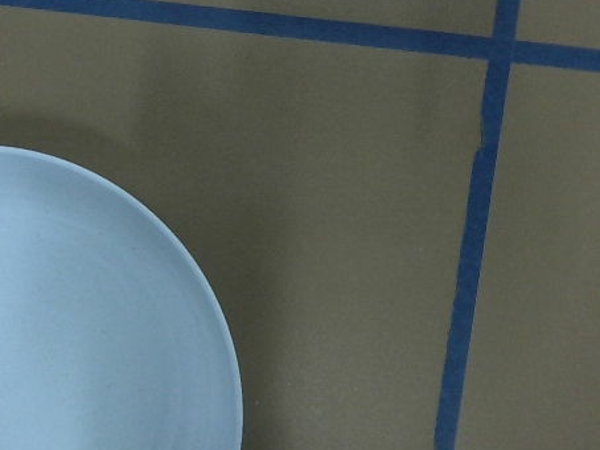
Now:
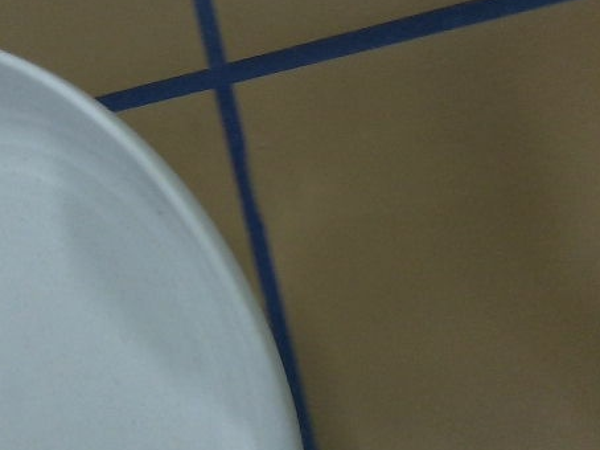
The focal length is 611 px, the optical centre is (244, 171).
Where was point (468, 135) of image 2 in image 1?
out of view
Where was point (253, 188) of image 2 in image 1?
out of view
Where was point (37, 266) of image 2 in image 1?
out of view
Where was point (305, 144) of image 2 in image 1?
out of view
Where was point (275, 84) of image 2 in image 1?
out of view
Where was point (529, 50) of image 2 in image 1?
out of view
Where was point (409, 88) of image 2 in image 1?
out of view
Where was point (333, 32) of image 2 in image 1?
out of view
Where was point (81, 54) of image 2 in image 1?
out of view
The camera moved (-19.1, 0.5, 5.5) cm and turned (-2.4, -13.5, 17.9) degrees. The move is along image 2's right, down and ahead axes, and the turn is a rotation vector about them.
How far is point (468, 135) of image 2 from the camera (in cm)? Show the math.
Match in image 1: out of view, so can't triangulate
Depth ≈ 26.8 cm
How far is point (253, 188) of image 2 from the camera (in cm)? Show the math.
Match in image 1: out of view, so can't triangulate
Depth ≈ 29.9 cm
